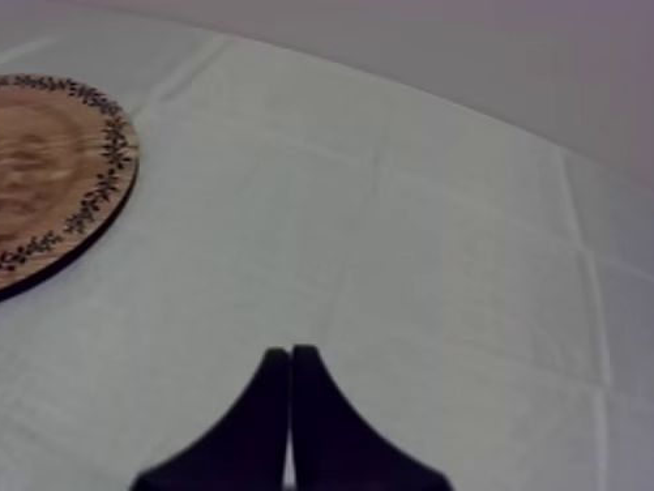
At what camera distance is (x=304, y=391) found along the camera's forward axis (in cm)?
9.3

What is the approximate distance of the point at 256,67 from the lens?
0.549m

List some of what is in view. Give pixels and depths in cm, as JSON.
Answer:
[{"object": "board", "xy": [15, 163], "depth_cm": 34.7}]

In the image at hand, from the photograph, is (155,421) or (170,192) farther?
(170,192)

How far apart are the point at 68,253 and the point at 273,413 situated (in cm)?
26.9

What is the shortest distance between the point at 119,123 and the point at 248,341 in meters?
0.238

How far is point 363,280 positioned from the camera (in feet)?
1.182

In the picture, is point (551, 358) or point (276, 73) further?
point (276, 73)

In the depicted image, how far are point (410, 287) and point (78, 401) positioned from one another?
238 millimetres

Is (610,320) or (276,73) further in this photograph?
(276,73)

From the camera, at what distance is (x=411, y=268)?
38.2cm

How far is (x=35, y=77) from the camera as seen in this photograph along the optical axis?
0.435 metres

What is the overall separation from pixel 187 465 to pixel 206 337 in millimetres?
238

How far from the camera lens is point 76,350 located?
0.263 m

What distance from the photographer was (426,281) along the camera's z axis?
14.82 inches

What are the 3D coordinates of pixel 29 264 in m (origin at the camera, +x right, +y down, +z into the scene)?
(-0.190, 0.012, 0.285)

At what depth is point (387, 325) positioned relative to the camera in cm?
33.7

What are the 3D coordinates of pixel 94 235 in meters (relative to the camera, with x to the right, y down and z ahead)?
(-0.158, -0.007, 0.320)
